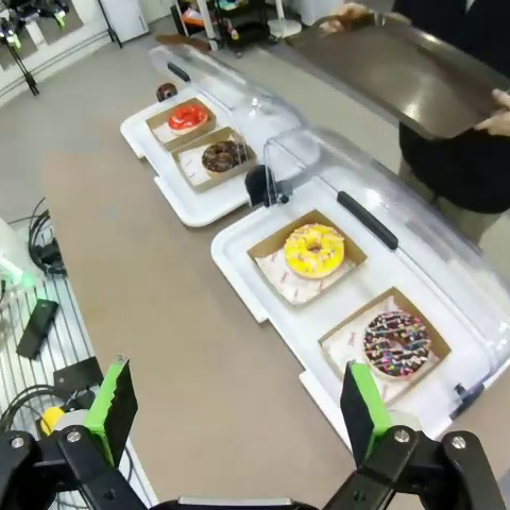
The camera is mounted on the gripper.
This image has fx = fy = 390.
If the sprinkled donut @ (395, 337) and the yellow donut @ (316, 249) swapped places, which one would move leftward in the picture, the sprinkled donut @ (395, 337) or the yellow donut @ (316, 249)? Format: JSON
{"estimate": "the sprinkled donut"}
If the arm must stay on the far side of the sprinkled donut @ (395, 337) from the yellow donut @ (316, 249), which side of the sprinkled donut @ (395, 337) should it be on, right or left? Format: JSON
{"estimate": "right"}
